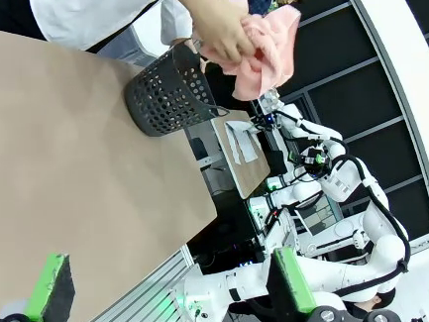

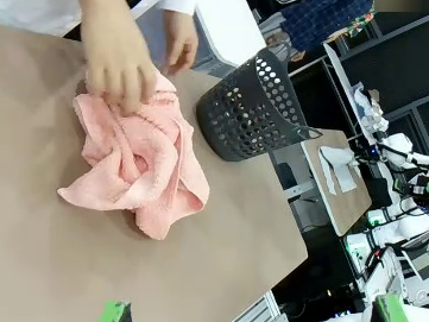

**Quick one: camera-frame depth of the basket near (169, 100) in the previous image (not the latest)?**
Its depth is about 0.935 meters.

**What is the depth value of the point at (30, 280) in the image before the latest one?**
Estimated at 0.484 meters.

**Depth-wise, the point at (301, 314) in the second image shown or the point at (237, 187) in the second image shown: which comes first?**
The point at (237, 187) in the second image shown, it seems.

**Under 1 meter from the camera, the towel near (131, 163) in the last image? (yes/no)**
Yes

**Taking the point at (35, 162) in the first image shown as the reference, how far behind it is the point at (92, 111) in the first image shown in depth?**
Around 0.230 meters, I think.

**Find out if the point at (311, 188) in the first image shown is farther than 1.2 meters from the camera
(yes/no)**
Yes

